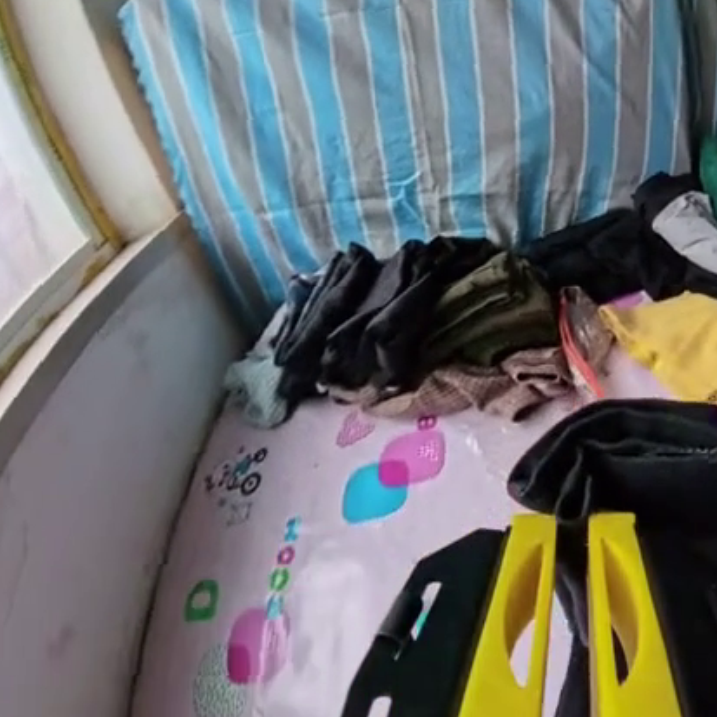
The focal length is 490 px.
What depth would a depth sensor at the camera report for the spot at (662, 144) (metres)? Answer: 1.16 m
What distance separates the spot at (257, 216) from the spot at (662, 144) (metres)? Answer: 1.17 m
which is nearer, the spot at (257, 216) or the spot at (518, 150) Answer: the spot at (518, 150)
